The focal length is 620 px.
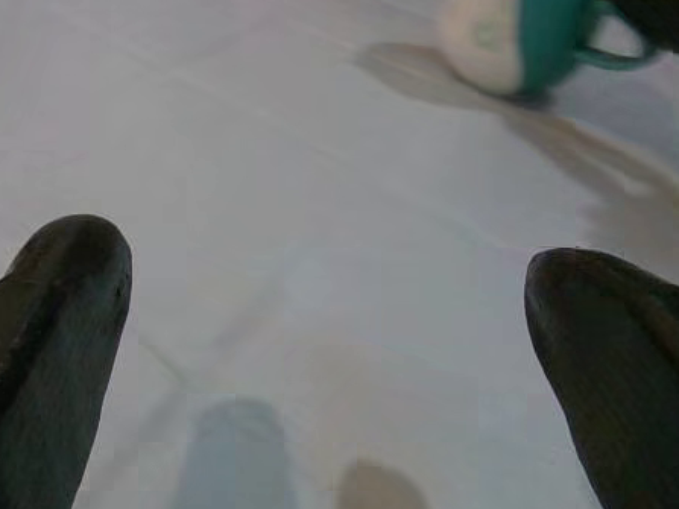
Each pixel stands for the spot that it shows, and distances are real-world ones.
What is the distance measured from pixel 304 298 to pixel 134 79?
14.3 centimetres

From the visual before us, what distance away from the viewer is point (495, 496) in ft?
0.457

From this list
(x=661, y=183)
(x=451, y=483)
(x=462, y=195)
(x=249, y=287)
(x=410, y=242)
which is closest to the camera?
(x=451, y=483)

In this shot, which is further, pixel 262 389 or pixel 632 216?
pixel 632 216

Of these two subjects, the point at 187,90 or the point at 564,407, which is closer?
the point at 564,407

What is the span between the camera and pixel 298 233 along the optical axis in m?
0.196

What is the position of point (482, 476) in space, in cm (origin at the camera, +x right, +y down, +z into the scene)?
(3.1, 4.9, 14.2)

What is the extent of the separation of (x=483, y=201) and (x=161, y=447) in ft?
0.505

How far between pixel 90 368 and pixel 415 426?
0.088 metres

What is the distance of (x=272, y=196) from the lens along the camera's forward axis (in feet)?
0.686

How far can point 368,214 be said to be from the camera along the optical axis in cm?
21.3

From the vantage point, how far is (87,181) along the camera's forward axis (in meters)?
0.193

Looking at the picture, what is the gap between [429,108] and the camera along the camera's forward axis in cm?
29.4

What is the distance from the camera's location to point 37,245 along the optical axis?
0.084 m

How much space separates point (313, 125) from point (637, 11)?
0.450ft

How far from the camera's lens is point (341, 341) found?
164 millimetres

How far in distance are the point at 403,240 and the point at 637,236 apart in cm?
9.7

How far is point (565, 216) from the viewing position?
0.241 meters

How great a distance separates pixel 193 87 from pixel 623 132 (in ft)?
0.701

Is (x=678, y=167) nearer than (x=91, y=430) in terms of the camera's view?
No

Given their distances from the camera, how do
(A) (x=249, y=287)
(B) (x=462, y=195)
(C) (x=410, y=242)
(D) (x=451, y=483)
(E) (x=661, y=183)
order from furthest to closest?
(E) (x=661, y=183), (B) (x=462, y=195), (C) (x=410, y=242), (A) (x=249, y=287), (D) (x=451, y=483)

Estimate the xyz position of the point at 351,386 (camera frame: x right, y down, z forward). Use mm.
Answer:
(3, 32, 153)

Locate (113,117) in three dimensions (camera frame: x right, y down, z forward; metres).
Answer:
(-0.087, -0.052, 0.228)
